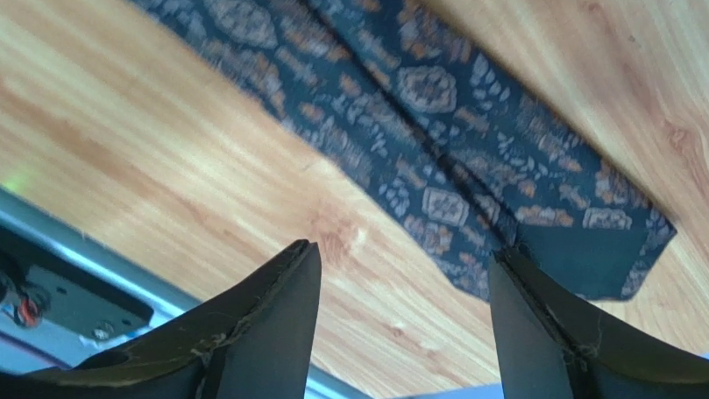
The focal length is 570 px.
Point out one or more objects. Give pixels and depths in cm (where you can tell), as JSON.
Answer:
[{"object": "table", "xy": [705, 34], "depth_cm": 13.5}, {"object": "tie", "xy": [402, 100]}]

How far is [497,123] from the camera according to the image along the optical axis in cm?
17.0

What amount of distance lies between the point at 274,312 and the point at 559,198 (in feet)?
0.398

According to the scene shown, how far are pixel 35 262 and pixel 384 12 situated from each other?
25.6 centimetres

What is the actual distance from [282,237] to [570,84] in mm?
143

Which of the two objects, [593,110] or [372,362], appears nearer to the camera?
[593,110]

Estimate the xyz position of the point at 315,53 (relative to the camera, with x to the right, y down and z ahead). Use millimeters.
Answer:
(-10, -41, 160)

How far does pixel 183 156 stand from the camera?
22.4cm

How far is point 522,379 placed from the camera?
103 millimetres

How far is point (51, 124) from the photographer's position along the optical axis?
226 millimetres

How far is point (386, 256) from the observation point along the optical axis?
248mm

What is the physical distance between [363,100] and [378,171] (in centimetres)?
3.0

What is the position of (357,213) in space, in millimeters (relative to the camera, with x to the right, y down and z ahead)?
(2, 6, 228)

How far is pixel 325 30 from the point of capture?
0.154 meters

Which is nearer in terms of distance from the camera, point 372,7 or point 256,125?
point 372,7

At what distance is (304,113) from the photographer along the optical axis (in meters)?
0.180

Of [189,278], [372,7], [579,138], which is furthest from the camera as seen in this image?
[189,278]

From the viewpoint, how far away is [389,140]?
180 mm
